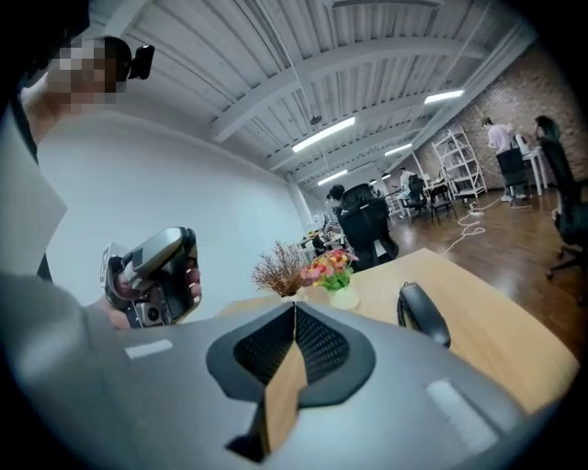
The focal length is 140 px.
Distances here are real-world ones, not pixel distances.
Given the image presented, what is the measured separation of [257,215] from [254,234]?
0.420 metres

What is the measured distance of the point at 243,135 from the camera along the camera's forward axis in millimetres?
2107

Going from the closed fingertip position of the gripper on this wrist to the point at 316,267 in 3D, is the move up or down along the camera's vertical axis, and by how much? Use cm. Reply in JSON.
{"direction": "down", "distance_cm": 4.9}

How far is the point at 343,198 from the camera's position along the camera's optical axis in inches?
48.38

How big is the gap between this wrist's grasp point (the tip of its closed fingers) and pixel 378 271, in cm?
56.3

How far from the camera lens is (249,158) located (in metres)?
2.447

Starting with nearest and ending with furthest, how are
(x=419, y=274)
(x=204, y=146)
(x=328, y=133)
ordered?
(x=419, y=274)
(x=204, y=146)
(x=328, y=133)

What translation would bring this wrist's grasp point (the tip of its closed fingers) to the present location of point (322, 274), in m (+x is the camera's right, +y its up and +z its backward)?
(0.088, -0.064, -0.293)

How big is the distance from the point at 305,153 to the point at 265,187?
1707mm

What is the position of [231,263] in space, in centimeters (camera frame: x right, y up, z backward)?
(-76.3, -35.2, -156.1)

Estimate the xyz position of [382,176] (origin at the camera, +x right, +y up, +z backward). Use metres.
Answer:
(3.359, 2.219, -4.562)

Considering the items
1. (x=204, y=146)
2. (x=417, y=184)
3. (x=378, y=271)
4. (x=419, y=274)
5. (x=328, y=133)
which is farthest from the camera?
(x=417, y=184)

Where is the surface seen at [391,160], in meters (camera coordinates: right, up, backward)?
(3.782, 2.908, -4.376)

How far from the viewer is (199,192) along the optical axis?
140.3cm

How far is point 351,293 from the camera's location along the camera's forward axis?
40.3 centimetres

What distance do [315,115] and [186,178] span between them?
253.8 cm

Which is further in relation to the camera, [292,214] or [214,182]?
[292,214]

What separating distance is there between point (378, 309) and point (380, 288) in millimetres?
106

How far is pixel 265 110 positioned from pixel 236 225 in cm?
188.1

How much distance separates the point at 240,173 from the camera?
2.235m

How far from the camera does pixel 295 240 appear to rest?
366.2 cm

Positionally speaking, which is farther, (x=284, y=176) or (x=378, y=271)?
(x=284, y=176)

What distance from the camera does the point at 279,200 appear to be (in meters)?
3.522

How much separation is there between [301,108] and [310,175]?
259.3 cm

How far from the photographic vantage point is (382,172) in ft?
14.986

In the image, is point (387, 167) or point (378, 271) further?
point (387, 167)

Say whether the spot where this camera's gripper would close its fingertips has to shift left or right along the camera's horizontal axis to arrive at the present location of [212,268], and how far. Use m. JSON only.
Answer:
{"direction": "left", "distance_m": 0.852}
